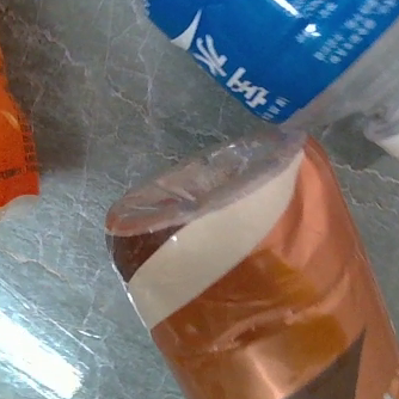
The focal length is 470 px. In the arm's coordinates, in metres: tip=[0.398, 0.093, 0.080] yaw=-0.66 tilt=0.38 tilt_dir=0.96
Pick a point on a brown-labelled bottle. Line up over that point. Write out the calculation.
Brown-labelled bottle: at (272, 313)
Spot straight below the gripper: (201, 350)
Offset right in the picture: about 0.014 m
Offset up in the picture: about 0.008 m
Picture right, in the arm's axes = (cos(yaw), sin(yaw)) = (cos(-0.66), sin(-0.66)) = (0.790, -0.613)
Picture up, in the arm's axes = (-sin(yaw), cos(yaw)) = (0.613, 0.790)
Move = offset right * picture right + offset up * picture up = 0.014 * (0.790, -0.613) + 0.008 * (0.613, 0.790) = (0.016, -0.002) m
New position = tip + move = (0.398, 0.093) + (0.016, -0.002) = (0.414, 0.091) m
Length of the move = sqrt(0.016^2 + (-0.002)^2) = 0.016 m
Lined up already (within 0.02 m)? 0.016 < 0.02, so yes
